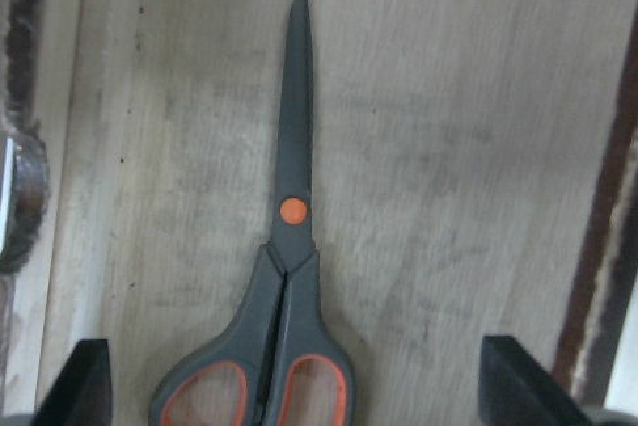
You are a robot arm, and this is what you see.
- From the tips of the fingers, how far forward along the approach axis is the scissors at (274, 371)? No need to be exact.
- 0.06 metres.
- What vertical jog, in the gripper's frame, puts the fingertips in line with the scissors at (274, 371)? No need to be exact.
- 0.02 metres down.
